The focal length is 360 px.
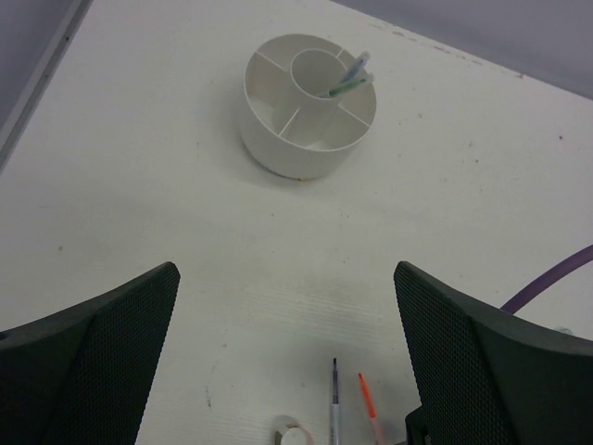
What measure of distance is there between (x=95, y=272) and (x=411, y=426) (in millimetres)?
323

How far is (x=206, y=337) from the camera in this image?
370 mm

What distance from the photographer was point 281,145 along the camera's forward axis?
1.197ft

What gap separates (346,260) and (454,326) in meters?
0.339

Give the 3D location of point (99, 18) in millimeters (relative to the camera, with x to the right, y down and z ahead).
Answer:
(-255, -261, 450)

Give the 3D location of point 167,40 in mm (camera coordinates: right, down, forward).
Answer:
(-175, -240, 464)

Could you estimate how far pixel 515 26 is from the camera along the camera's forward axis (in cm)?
57.8

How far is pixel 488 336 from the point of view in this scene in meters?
0.080

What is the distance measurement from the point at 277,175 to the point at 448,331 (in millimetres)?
366

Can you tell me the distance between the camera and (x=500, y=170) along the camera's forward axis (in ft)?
1.777

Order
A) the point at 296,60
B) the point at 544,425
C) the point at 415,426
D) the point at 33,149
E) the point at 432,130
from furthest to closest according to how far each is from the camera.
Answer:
the point at 432,130
the point at 33,149
the point at 296,60
the point at 415,426
the point at 544,425

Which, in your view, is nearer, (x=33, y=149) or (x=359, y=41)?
(x=33, y=149)

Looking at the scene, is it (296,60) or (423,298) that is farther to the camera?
(296,60)

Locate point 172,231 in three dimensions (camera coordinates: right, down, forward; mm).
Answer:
(-142, 7, 394)

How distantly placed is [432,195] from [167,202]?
0.343 metres

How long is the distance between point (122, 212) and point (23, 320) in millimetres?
134

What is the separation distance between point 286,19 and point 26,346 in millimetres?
564

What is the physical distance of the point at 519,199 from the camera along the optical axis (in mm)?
533

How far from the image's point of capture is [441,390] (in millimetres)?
101

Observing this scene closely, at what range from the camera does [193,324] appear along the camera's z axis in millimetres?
371

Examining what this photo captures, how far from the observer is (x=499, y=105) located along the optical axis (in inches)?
22.98

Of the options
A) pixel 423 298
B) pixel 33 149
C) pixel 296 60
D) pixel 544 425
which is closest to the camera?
pixel 544 425
